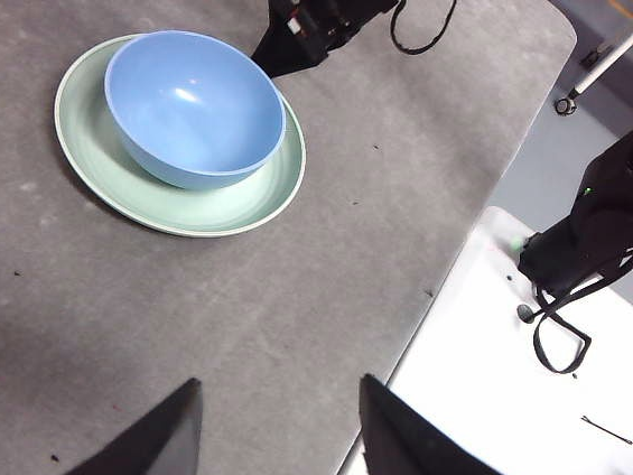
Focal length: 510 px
What's the planar correction from the current tool axis to the bowl seen at (191, 106), in m? Answer: 0.080 m to the left and 0.049 m up, then it's aligned.
Estimate how much forward motion is left before the fingertips draw level with the strap seen at (546, 363). Give it in m. Answer: Still 0.300 m.
From the wrist camera, does the strap seen at (546, 363) show up left or right of the gripper? Answer: The answer is right.
how far is the bowl seen at (191, 106) in front of gripper along the direction its pointing
Give it in m. Answer: Close to 0.357 m.
